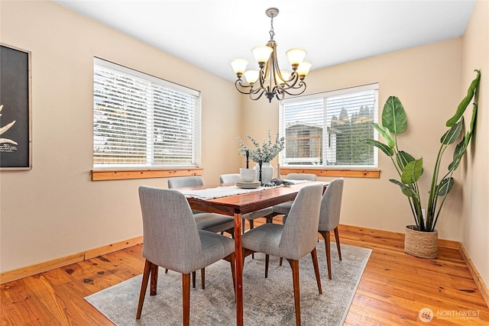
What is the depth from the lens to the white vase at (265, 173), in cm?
248.2
